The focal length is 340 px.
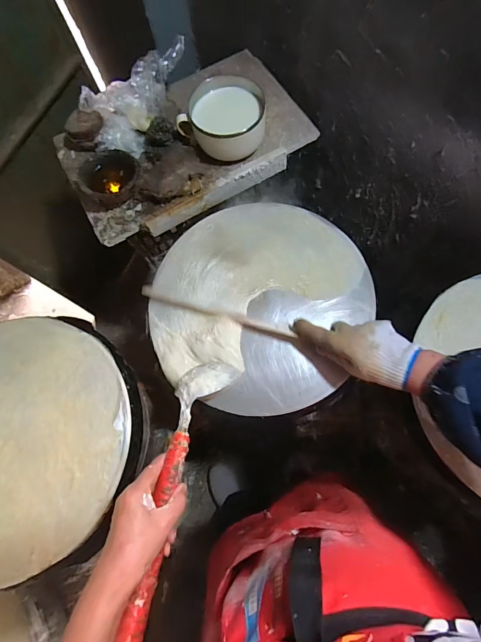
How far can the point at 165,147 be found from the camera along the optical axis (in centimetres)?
70.3

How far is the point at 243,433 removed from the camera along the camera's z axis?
1345 mm

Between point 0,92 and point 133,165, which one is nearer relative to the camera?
point 133,165

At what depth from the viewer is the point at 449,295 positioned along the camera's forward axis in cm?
57.0

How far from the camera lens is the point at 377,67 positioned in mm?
637

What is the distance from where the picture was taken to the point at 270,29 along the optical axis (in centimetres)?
74.2

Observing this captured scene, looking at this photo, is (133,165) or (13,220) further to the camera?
(13,220)

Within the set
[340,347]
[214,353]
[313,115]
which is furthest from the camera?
[313,115]

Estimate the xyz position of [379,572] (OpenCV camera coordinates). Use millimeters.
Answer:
(155, 280, 373)

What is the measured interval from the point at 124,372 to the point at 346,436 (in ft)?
3.063

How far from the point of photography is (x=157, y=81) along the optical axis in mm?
691

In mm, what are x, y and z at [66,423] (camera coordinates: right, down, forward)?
(-271, 161, 542)

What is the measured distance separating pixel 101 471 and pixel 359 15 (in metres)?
0.883

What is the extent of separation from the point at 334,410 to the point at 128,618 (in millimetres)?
658

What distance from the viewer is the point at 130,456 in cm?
54.0

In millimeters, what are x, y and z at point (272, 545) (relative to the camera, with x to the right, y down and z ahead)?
(47, 323, 489)

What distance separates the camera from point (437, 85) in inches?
23.34

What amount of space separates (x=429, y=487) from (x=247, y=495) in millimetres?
681

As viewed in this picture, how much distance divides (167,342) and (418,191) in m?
0.679

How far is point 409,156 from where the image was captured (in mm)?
728

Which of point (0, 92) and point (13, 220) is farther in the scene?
point (13, 220)

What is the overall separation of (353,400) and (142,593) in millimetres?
632

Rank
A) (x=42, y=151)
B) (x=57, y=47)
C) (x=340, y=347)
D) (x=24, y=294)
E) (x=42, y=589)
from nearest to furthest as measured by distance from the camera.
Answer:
(x=340, y=347) → (x=42, y=589) → (x=57, y=47) → (x=42, y=151) → (x=24, y=294)
